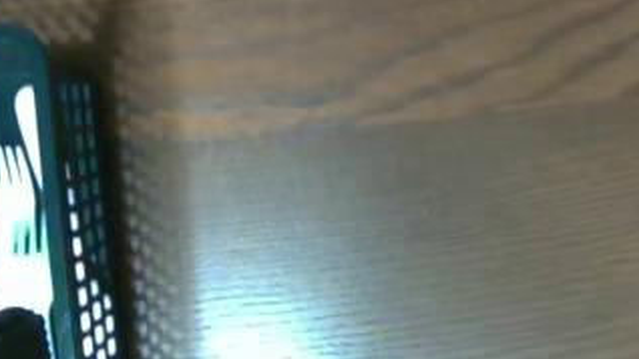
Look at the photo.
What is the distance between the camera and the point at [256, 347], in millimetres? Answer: It's roughly 374 millimetres from the lens.
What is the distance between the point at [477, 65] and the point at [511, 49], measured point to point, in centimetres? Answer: They're about 2.0 centimetres apart.
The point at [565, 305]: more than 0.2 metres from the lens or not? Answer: Yes
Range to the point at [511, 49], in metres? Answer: Somewhere near 0.337 metres.
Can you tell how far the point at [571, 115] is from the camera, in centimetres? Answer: Roughly 33.8 centimetres from the viewpoint.
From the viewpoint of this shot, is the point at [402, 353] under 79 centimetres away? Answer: Yes
